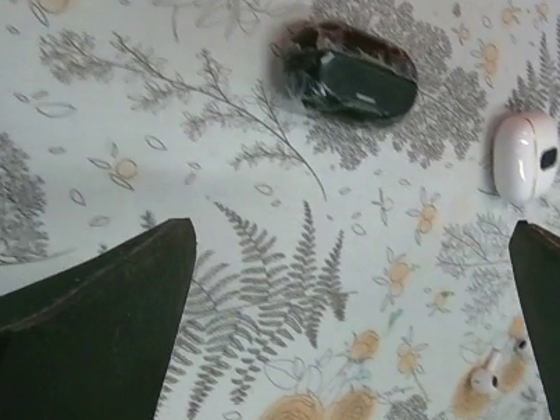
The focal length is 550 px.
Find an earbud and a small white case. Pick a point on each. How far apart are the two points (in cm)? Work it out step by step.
Earbud: at (484, 381), depth ≈ 35.0 cm
Small white case: at (527, 155), depth ≈ 30.9 cm
Offset in the image plane ≈ 14.6 cm
Depth offset = 35.0 − 30.9 = 4.1 cm
Total distance = √(offset in the image plane² + depth offset²) = √(14.6² + 4.1²) = 15.2 cm
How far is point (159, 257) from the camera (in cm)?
12.5
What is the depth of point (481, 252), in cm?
33.9
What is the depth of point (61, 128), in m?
0.186
